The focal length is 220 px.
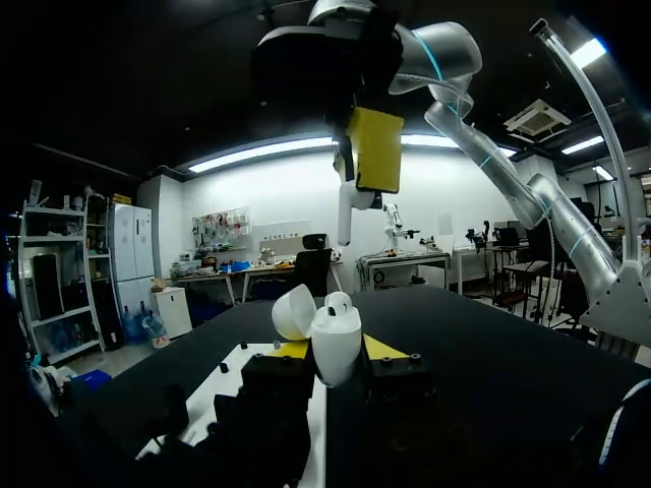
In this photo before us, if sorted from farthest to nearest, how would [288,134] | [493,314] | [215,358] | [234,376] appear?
1. [288,134]
2. [493,314]
3. [215,358]
4. [234,376]

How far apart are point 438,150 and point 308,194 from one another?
2.39 metres

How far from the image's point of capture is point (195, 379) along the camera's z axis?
0.21 metres

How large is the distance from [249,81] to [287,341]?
126.79 inches

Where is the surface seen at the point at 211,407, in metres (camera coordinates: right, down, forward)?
(-0.136, 0.159, 0.152)

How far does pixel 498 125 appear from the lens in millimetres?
2666

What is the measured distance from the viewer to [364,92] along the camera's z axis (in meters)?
0.08

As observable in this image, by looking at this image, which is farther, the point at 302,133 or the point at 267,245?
the point at 267,245

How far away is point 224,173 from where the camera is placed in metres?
3.16

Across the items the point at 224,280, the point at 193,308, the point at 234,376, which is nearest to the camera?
the point at 234,376

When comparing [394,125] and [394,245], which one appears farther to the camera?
[394,245]

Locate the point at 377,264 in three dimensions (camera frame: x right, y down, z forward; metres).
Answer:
(0.389, 0.092, 2.217)

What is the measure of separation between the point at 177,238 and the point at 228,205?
1171 millimetres

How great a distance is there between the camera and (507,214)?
3.11 metres

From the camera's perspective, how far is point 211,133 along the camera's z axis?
8.715 feet

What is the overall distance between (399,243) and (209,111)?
11.677 ft

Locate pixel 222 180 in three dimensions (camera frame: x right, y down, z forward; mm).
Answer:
(-2049, -1311, 3153)

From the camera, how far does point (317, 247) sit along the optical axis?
7.006 feet

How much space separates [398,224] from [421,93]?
7.182 feet

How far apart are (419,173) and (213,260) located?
3626mm

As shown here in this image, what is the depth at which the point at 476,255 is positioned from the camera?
318.2cm

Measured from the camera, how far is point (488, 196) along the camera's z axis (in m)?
3.13

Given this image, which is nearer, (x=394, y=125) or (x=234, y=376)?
(x=394, y=125)
